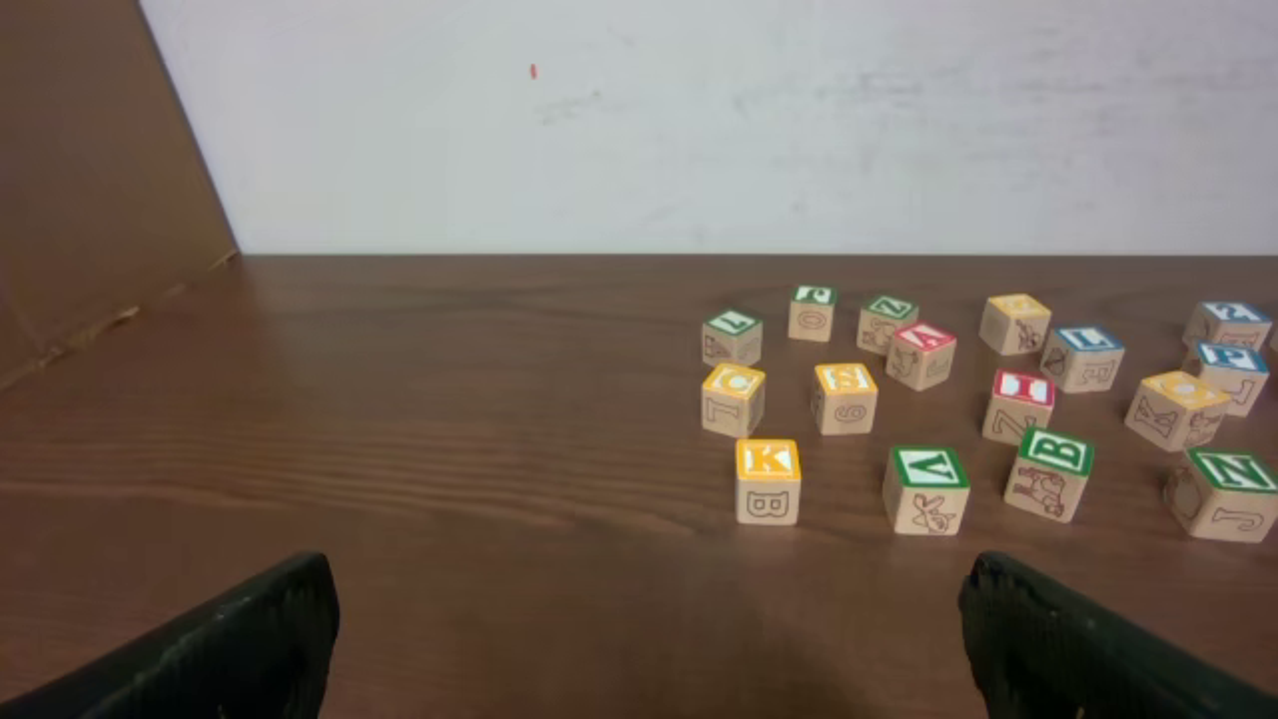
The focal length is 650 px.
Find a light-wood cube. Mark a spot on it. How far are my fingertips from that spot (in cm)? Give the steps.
Where the fingertips would meet: pixel (637, 590), depth ~ 9.5 cm
Light-wood cube: pixel (1223, 486), depth ~ 28.6 cm
Ahead = object depth - fingertip depth = 28.6 - 9.5 = 19.1 cm
Right of the fingertips ~ 26.0 cm
Down from the fingertips ~ 2.2 cm
Straight-line distance = sqrt(ahead**2 + right**2 + down**2) = sqrt(19.1**2 + 26.0**2 + 2.2**2) = 32.3 cm
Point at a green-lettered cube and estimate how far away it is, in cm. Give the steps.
Position in the image: (889, 312)
Edges: (860, 347), (900, 300)
Span in the image = sqrt((900 - 860)**2 + (347 - 300)**2) = 62 px
Physical span ~ 4.2 cm
Distance = focal length * physical span / span in the image = 650 * 4.2 / 62 = 44.0 cm
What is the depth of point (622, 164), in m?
0.590
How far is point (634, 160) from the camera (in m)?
0.586
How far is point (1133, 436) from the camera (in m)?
0.362
